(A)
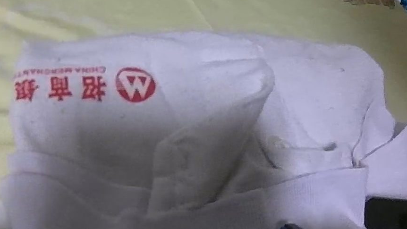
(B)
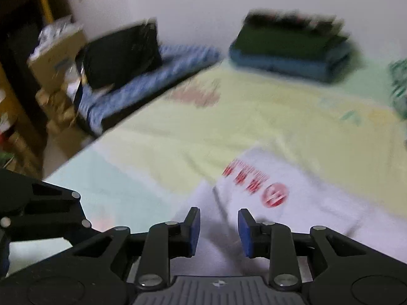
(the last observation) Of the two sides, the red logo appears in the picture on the right.
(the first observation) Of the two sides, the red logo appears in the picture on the left.
